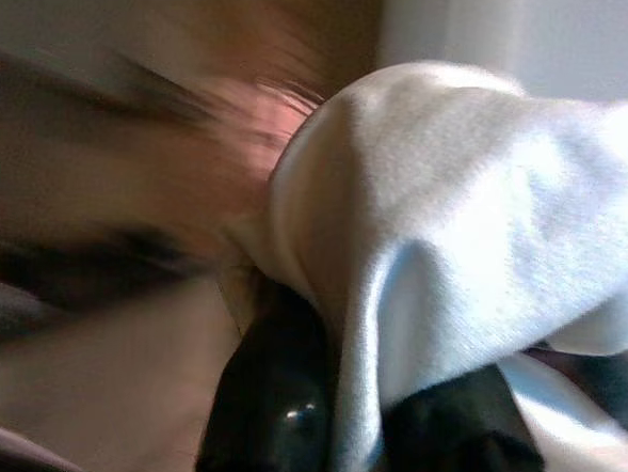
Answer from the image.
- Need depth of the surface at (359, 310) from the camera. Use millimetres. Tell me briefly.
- About 56 mm.
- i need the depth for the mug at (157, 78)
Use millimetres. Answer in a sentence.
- I'd need a view that shows the mug, and this one doesn't.
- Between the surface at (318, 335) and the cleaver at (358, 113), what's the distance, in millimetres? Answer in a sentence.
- I can't find the cleaver in this picture.
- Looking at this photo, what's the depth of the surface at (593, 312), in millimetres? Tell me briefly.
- Close to 61 mm.
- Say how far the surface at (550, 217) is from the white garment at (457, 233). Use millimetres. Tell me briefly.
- 14 mm
